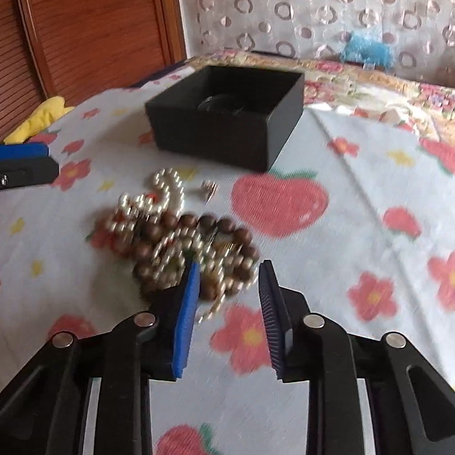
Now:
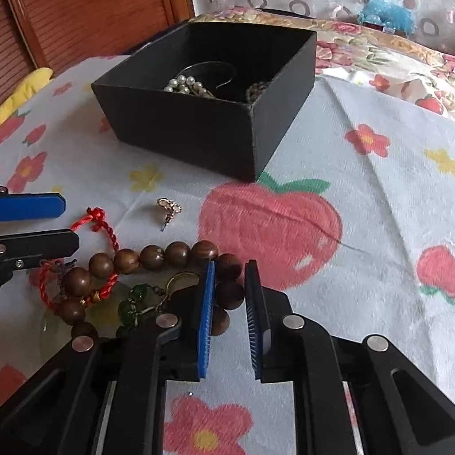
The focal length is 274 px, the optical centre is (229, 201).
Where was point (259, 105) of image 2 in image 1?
[272, 119]
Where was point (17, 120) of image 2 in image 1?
[48, 136]
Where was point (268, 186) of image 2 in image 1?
[276, 175]
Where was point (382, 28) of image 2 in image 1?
[363, 64]
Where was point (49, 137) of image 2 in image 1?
[89, 148]
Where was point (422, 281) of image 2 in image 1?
[387, 227]
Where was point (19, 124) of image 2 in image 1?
[52, 139]
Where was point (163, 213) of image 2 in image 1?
[205, 193]
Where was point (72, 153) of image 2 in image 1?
[118, 159]
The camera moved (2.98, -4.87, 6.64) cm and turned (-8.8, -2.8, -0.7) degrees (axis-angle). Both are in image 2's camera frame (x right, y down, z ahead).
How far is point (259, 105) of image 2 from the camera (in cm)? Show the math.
Match in image 1: (272, 119)
Lens distortion: too large to triangulate
Depth: about 12.6 cm
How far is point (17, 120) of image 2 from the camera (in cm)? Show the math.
Match in image 1: (48, 136)
Lens distortion: too large to triangulate
Depth: about 28.6 cm
